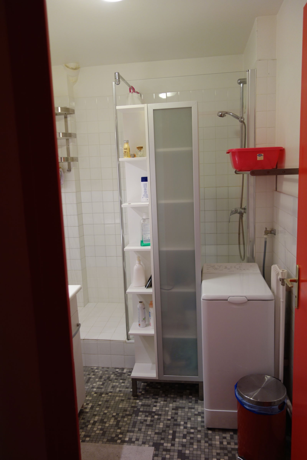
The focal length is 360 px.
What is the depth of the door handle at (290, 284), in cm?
149.1
